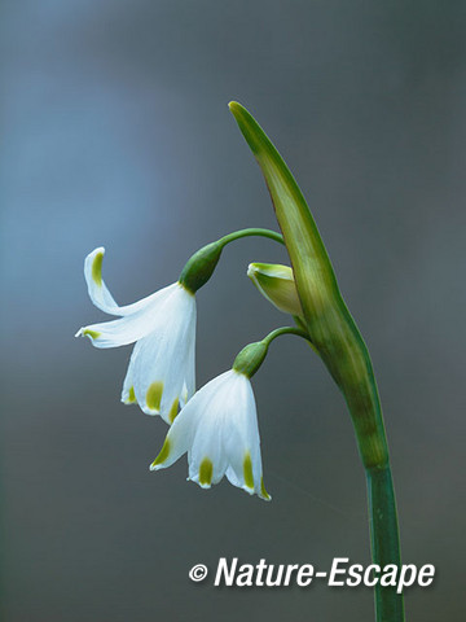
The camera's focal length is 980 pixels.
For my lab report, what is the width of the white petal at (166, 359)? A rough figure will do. 7 mm
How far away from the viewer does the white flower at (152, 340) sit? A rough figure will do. 114 mm
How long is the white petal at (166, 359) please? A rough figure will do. 15 mm
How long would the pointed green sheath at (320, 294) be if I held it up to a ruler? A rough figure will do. 44 mm
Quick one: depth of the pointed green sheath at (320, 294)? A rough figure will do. 110 mm
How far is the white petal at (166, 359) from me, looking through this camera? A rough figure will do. 114 mm
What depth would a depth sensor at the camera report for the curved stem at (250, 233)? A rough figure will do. 114 mm
